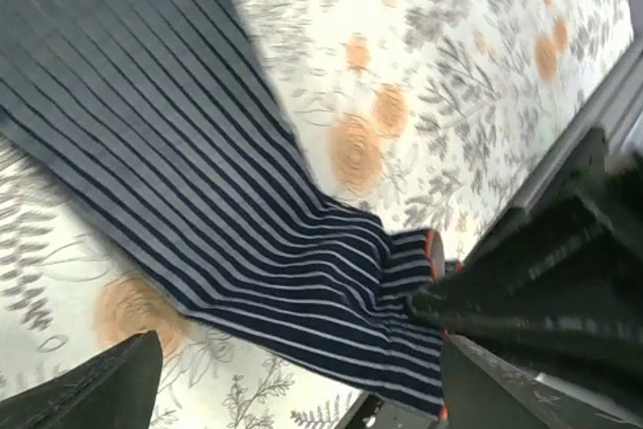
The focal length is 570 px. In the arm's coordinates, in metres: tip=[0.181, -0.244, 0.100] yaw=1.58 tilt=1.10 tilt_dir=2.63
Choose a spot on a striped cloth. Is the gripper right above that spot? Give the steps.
Striped cloth: at (96, 47)
Going straight down, the gripper lands at: (130, 328)
Offset right in the image ≈ -0.015 m
Offset up in the image ≈ 0.103 m
Image right, in the arm's axes = (cos(yaw), sin(yaw)) = (cos(1.58), sin(1.58)) = (-0.009, 1.000)
Image up, in the arm's axes = (-sin(yaw), cos(yaw)) = (-1.000, -0.009)
Move = offset right · image right + offset up · image up = -0.015 · (-0.009, 1.000) + 0.103 · (-1.000, -0.009) = (-0.103, -0.016) m
Goal = tip + move = (0.181, -0.244) + (-0.103, -0.016) = (0.078, -0.260) m
Length of the move = √((-0.103)² + (-0.016)²) = 0.104 m
Lined up (within 0.02 m)? 0.104 ≥ 0.02, so no
